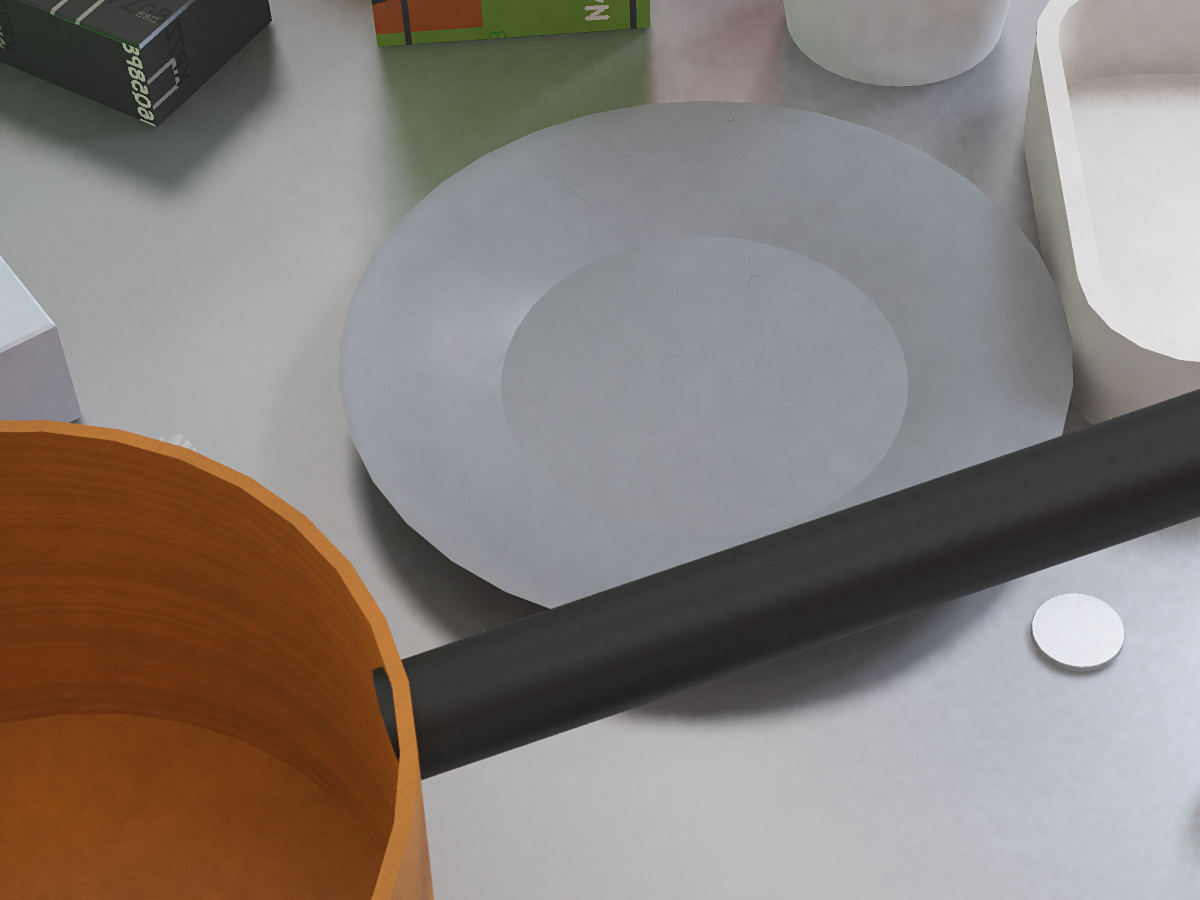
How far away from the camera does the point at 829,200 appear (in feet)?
2.059

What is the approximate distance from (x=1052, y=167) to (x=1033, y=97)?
0.036m

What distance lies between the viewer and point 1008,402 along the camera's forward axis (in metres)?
0.575

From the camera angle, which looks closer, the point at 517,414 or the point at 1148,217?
the point at 517,414

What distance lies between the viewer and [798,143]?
63.6cm

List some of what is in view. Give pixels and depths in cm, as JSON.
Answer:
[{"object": "coin", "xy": [1077, 632], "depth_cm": 54.5}]

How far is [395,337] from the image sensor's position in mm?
596

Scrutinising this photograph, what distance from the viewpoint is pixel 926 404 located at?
58.6 cm

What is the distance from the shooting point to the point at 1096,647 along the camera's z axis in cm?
54.2

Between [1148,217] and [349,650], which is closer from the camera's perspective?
[349,650]

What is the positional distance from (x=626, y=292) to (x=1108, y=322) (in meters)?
0.124

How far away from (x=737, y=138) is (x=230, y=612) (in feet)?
0.708

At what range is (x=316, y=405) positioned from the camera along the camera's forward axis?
601mm

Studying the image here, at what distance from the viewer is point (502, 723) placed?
42.6 centimetres

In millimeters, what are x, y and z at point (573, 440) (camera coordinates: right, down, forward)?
(-6, -2, 585)

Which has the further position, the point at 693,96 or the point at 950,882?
the point at 693,96

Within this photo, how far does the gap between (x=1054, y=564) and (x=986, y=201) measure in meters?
0.203

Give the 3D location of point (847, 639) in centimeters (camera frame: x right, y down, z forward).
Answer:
(5.6, 4.3, 54.8)
